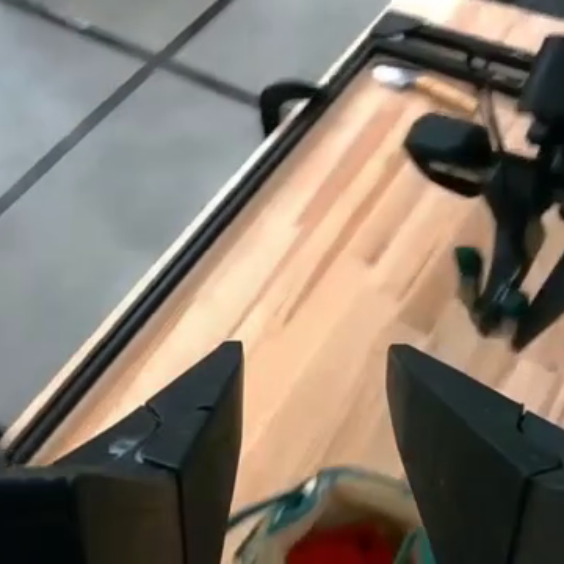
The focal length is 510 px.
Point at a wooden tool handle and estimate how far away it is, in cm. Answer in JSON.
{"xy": [448, 94], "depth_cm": 69.0}
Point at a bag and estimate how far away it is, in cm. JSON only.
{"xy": [351, 495], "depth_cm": 39.2}
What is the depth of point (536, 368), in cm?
50.6
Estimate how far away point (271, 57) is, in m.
2.141
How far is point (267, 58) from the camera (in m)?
2.139
